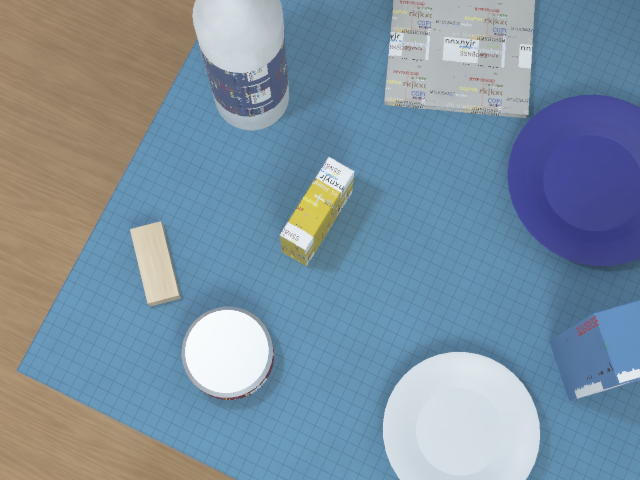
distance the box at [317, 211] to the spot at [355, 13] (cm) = 24.7
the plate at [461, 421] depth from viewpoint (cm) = 97.7
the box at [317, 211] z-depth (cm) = 95.2
